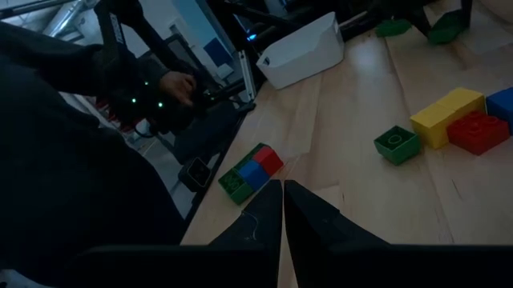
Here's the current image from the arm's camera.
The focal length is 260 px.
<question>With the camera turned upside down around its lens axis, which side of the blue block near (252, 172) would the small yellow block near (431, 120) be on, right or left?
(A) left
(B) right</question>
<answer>(A) left</answer>
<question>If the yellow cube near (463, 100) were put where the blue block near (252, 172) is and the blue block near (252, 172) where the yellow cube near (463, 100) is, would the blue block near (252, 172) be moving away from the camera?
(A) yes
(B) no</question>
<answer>(B) no</answer>
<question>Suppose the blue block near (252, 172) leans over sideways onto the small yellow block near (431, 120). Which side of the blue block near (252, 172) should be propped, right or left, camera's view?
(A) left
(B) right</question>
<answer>(B) right</answer>
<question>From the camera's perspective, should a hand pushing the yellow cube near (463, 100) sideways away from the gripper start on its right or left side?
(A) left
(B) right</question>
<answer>(A) left</answer>
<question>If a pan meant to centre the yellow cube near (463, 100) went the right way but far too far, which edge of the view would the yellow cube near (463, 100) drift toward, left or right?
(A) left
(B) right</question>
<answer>(A) left</answer>
